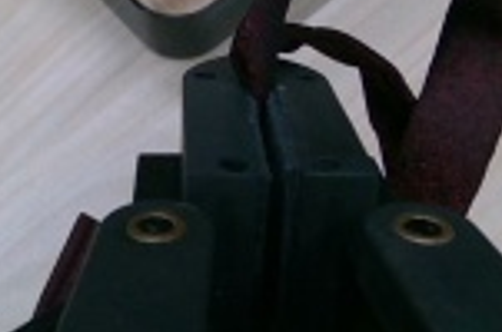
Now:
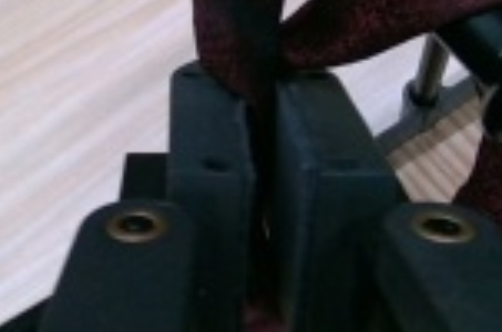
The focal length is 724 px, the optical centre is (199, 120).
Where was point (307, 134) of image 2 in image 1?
on the gripper
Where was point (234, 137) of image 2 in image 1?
on the gripper
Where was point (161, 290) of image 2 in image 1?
on the gripper
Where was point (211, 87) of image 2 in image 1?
on the gripper
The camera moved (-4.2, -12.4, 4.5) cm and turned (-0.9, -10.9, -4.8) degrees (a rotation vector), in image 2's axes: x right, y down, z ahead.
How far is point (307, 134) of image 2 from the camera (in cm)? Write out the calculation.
Match in image 1: it moves with the camera, so can't triangulate
Depth by eye ~ 9.0 cm
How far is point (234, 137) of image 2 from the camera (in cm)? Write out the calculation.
Match in image 1: it moves with the camera, so can't triangulate
Depth by eye ~ 9.3 cm
